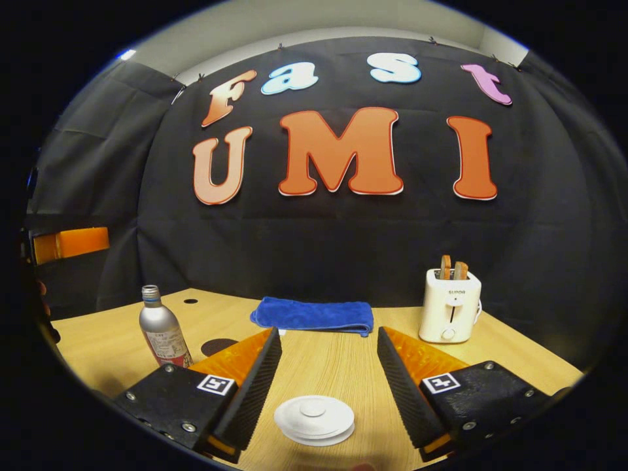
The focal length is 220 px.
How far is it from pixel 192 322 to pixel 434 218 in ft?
2.39

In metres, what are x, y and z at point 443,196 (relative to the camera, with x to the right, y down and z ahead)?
(0.343, -0.121, 0.470)

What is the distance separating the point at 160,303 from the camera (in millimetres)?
209

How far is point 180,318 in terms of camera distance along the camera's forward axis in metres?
0.47

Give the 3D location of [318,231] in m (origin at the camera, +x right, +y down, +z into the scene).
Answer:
(0.012, -0.013, 0.573)

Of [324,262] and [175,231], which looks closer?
[324,262]

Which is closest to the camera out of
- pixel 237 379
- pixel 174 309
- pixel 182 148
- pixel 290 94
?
pixel 237 379

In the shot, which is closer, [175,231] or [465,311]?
[465,311]

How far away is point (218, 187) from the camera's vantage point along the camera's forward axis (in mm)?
639

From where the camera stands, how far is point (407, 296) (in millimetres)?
535

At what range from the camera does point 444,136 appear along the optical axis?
0.44 m

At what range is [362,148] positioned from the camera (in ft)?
1.70

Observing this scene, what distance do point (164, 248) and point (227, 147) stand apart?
0.54 m

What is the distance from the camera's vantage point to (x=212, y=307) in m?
0.57

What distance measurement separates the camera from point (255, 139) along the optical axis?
605 millimetres

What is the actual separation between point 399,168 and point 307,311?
497 mm

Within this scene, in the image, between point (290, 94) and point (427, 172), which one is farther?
point (290, 94)

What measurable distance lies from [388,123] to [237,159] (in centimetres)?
49.0

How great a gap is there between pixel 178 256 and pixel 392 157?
33.81 inches

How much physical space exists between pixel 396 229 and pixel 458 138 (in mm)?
375

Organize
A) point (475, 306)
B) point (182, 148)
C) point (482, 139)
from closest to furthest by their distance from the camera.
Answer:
point (475, 306), point (482, 139), point (182, 148)

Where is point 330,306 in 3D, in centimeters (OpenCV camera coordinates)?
(4.3, 22.3, 54.5)

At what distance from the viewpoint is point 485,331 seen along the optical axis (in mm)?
313
